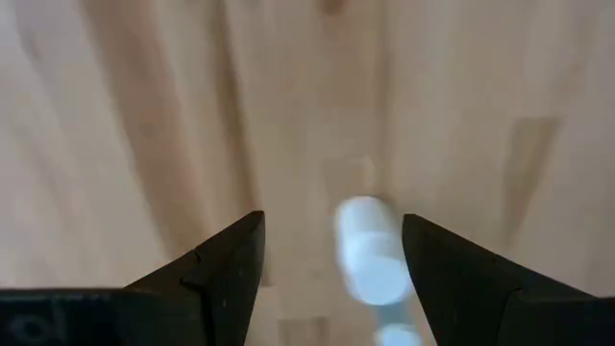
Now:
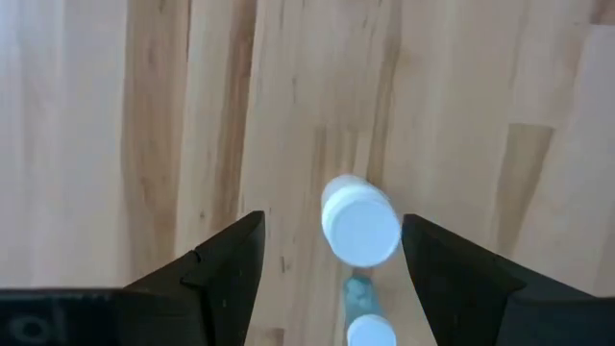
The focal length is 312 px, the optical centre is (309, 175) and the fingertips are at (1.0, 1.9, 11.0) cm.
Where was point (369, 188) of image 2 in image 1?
[378, 220]
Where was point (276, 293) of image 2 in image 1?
[313, 294]
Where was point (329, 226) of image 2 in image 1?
[352, 264]
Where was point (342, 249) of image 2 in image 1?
[364, 287]
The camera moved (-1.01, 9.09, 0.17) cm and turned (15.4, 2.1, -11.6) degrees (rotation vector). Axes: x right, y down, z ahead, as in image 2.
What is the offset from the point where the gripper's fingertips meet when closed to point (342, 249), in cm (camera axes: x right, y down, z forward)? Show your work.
Match in image 1: (364, 287)
Lens distortion: small
Without the rotation = (364, 287) rotated by (-15.4, -2.1, 11.6) degrees = (323, 403)
Parallax in y = 403 - 249 = 154 px
Pixels from centre = 403 - 175 = 228 px
Depth = (focal length * move down - pixels from centre * move ahead) / parallax = (312 * 9.09 - 228 * 0.17) / 154 = (2836.08 - 38.76) / 154 = 2797.32 / 154 = 18.2 cm
Right of the camera = (x - centre x) * depth / focal length = (342 - 309) * 18.2 / 312 = 1.9 cm
Down from the camera = (y - centre y) * depth / focal length = (249 - 175) * 18.2 / 312 = 4.3 cm
From the fingertips = (right, down, depth) - fingertips = (1.9, 4.3, 18.2) - (1.0, 1.9, 11.0) = (0.9, 2.4, 7.2) cm
Between the fingers? no
